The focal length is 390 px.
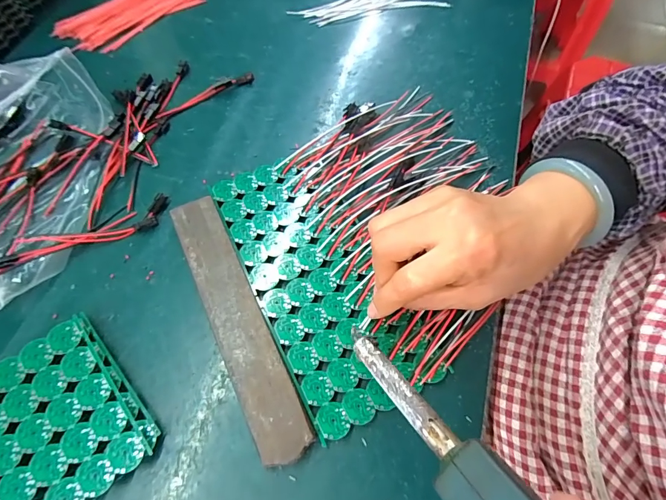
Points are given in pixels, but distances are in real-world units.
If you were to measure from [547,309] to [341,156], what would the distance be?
0.703 ft

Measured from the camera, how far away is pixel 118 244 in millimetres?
313

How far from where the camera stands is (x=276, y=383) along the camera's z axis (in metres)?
0.248

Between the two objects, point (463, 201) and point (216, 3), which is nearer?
point (463, 201)

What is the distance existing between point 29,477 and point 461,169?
37.0 centimetres

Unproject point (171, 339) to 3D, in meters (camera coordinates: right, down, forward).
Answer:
(-0.115, 0.063, 0.278)

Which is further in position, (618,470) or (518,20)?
(518,20)

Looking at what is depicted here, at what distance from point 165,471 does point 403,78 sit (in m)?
0.392

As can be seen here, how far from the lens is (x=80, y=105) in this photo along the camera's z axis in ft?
1.248

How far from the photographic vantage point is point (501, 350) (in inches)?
12.32

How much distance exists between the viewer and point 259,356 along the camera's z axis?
25.7 centimetres

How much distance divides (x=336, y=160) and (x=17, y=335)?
26.9cm

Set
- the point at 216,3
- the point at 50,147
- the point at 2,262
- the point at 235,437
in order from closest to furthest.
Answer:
the point at 235,437 → the point at 2,262 → the point at 50,147 → the point at 216,3

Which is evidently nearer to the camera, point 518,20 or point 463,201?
point 463,201

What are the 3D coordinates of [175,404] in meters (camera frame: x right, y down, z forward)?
(-0.104, 0.102, 0.258)

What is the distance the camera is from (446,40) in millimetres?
431

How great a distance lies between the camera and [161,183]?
34.2 cm

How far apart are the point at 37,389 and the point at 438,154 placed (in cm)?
34.2

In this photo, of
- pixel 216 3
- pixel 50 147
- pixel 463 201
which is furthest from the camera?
pixel 216 3

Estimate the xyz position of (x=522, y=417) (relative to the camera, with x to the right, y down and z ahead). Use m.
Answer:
(0.143, 0.126, 0.294)

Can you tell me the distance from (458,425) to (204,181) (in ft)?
0.899

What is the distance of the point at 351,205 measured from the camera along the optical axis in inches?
12.37

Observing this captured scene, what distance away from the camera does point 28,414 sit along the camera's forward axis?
0.240 m
